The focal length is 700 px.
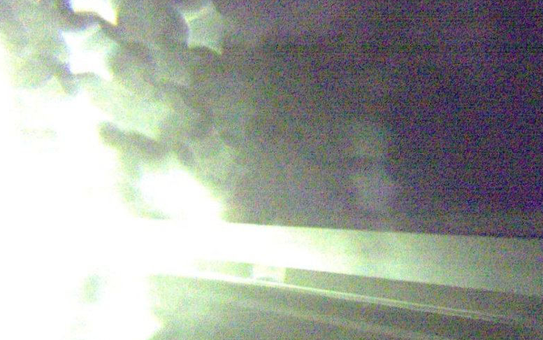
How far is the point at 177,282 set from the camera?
12087 mm

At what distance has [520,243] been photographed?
737 cm

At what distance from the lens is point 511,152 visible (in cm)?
3847

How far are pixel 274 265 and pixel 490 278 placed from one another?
407 centimetres

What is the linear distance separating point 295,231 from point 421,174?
1382 inches

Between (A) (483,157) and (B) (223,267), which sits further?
(A) (483,157)

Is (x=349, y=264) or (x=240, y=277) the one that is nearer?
(x=349, y=264)

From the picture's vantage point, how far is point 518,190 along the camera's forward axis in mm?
36788

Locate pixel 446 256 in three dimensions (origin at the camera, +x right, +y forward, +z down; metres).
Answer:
(2.09, 8.16, 1.01)

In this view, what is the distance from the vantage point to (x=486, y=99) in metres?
51.7

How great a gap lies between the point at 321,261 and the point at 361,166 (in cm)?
3900

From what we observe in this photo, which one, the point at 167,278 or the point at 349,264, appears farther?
the point at 167,278

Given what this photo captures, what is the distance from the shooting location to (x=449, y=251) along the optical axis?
26.7ft

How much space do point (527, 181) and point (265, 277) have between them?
28.9 m

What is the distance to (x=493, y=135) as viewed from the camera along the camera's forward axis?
134 feet

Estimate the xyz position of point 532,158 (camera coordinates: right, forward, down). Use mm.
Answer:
(14277, 36552, -646)

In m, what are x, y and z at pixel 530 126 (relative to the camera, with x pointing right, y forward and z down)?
(15.22, 39.31, -2.54)

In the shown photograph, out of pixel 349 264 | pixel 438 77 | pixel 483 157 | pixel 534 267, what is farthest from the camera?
pixel 438 77

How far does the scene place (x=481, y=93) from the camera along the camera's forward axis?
52.2m

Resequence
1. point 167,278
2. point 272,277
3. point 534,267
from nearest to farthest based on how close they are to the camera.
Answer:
point 534,267 < point 272,277 < point 167,278

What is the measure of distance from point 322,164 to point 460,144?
527 inches

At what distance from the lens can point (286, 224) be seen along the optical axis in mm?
11657

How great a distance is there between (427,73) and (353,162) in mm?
9899
